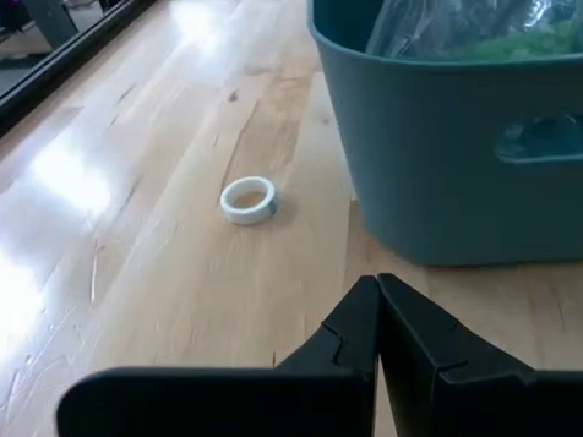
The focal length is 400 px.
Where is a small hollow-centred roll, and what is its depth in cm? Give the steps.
Pixel: (249, 185)
Opposite edges: (221, 200), (276, 200)
Size in the image = 276 - 221 = 55 px
Real size ≈ 3.6 cm
Distance from the camera = focal length * real size / size in the image = 400 * 3.6 / 55 = 26.2 cm
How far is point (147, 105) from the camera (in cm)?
37.5
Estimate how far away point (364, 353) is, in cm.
6.3
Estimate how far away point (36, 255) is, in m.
0.252
